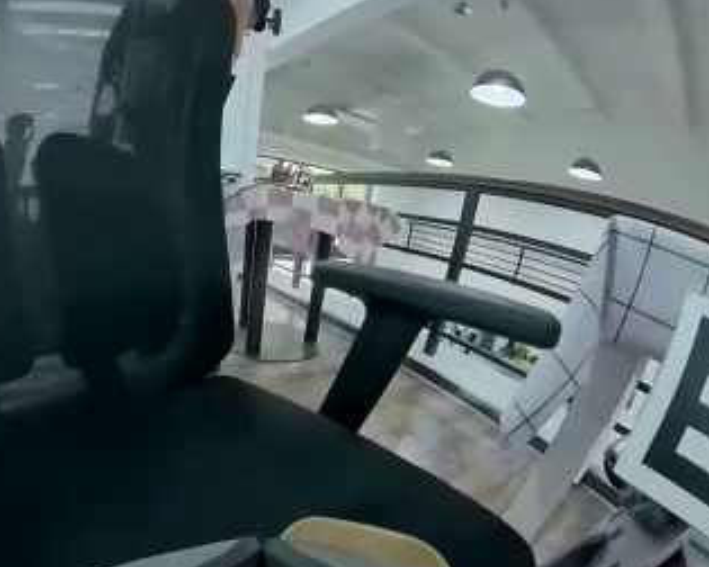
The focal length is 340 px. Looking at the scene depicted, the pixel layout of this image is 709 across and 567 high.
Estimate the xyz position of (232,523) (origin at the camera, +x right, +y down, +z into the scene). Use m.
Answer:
(-0.086, 0.183, 0.205)

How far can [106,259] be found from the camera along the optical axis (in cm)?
29.2

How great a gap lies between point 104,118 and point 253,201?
88.4 centimetres

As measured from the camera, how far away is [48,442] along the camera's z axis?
220 mm

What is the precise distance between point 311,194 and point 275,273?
1.949 metres

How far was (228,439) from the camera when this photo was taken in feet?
0.992

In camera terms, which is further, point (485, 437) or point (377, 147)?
point (377, 147)

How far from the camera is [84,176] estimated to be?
27.0 centimetres

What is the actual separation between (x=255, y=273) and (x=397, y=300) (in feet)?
3.979

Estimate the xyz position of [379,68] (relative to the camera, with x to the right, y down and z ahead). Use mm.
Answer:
(517, -3402, 5352)

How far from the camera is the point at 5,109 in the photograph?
0.658ft

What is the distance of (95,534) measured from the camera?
15.1 centimetres

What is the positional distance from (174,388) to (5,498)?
0.792 feet

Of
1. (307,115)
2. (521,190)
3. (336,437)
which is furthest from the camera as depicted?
(307,115)

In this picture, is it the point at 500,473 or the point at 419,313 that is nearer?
the point at 419,313

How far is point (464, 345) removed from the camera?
5.474 ft

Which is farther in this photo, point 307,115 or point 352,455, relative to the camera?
point 307,115

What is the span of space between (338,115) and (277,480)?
6.018 metres

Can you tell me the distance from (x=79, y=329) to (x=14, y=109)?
0.228m

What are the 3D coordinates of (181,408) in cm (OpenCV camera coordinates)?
(-19.8, 14.0, 33.7)

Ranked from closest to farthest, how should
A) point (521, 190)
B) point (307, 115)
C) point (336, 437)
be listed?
point (336, 437) < point (521, 190) < point (307, 115)

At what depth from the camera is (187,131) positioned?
372 millimetres

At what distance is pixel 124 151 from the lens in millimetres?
306
